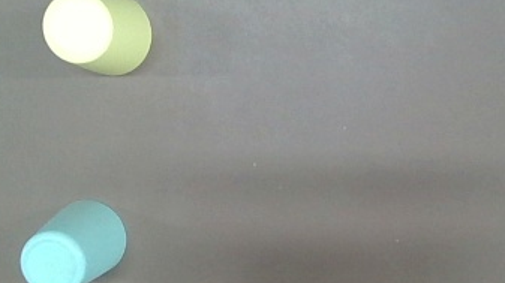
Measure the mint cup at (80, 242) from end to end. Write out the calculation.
Physical span ≈ 9.9 cm
Endpoints: (28, 282), (117, 216)
Span in pixels = √((117 − 28)² + (282 − 216)²) = 111 px
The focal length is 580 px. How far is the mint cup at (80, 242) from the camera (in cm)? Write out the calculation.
Distance from the camera = focal length × physical span ÷ span in pixels = 580 × 9.9 ÷ 111 = 51.7 cm
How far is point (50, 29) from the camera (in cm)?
45.1
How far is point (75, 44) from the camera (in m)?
0.46
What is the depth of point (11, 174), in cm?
55.9
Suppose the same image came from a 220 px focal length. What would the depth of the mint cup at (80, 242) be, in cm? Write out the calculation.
Distance from the camera = focal length × physical span ÷ span in pixels = 220 × 9.9 ÷ 111 = 19.6 cm
